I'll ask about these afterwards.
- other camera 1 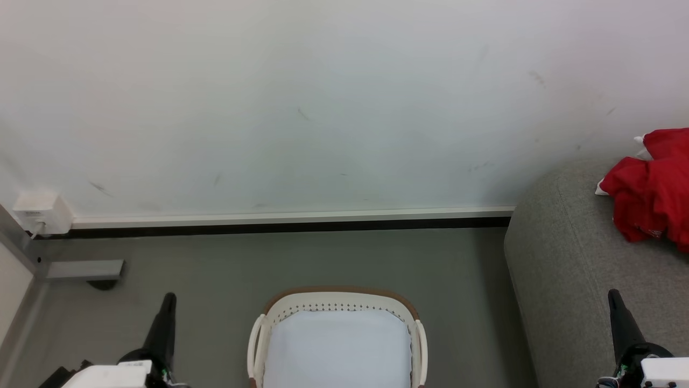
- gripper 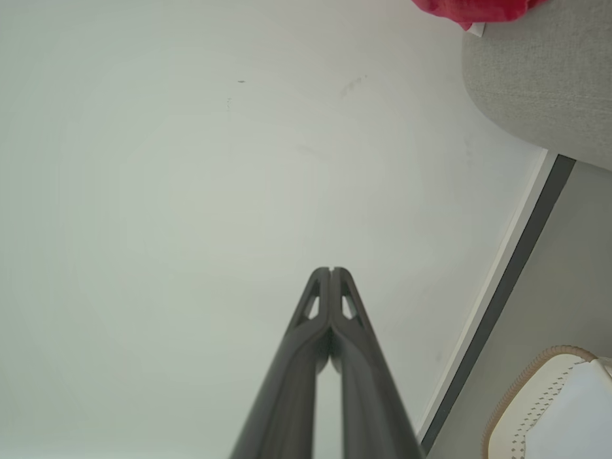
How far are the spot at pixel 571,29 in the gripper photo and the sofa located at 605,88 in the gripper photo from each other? roughly 4.8 centimetres
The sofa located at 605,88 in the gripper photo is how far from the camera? Close to 17.3 centimetres.
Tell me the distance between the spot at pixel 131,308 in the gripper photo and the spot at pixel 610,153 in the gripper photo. Around 76.7 centimetres.
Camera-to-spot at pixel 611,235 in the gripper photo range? It's roughly 44.9 centimetres from the lens.
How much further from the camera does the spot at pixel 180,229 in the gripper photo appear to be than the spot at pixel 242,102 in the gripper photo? About 8.2 centimetres.
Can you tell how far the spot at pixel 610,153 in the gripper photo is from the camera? Roughly 20.4 centimetres from the viewpoint.
